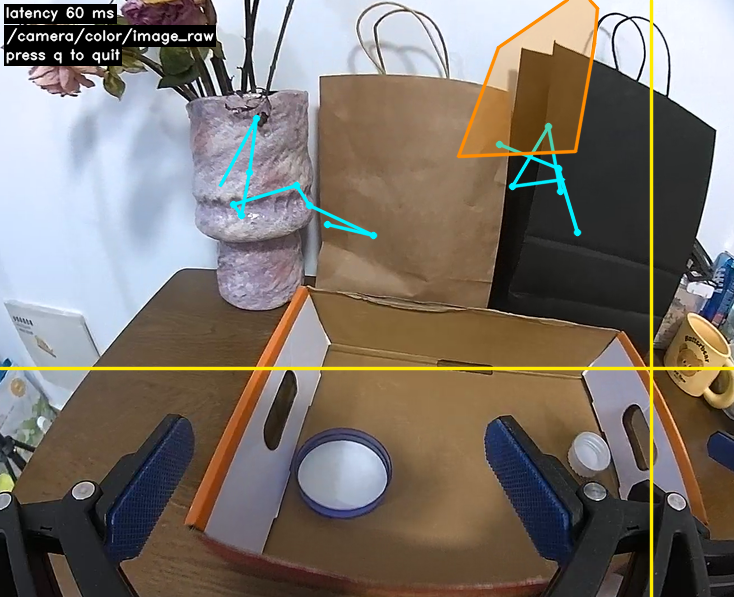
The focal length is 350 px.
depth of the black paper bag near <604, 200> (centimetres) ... 28
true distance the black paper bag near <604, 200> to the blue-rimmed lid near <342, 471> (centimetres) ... 34
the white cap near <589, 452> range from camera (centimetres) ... 22
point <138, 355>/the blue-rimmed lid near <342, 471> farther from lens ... point <138, 355>
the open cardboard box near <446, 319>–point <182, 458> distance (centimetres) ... 25
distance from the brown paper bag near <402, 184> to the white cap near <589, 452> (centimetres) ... 31
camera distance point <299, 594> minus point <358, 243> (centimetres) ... -24
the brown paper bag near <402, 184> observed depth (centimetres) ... 34
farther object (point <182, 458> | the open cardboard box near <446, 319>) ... open cardboard box near <446, 319>
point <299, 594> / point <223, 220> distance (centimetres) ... 31
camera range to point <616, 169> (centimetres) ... 26
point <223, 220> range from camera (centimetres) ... 30
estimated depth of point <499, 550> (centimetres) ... 17
